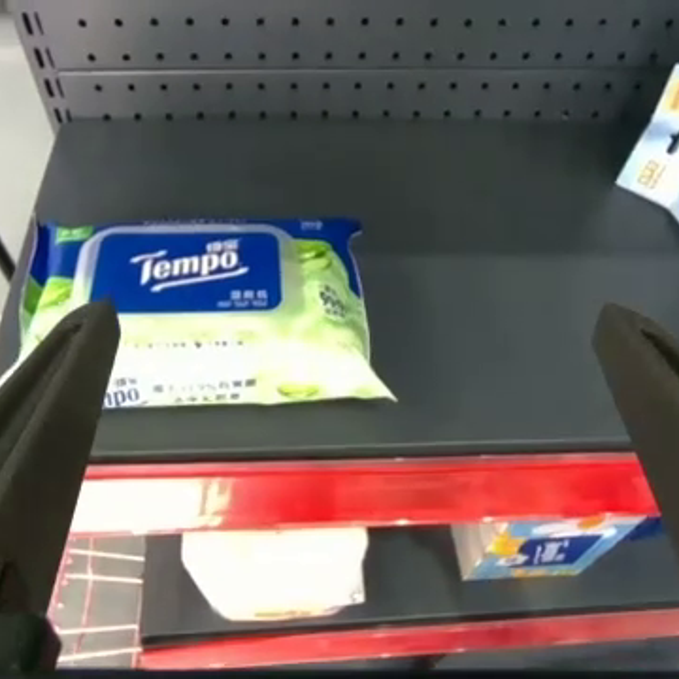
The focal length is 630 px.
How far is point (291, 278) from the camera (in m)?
0.322
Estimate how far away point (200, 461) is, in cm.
31.6
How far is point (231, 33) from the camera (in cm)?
43.5
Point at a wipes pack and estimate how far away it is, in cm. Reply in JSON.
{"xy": [232, 293], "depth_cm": 31.1}
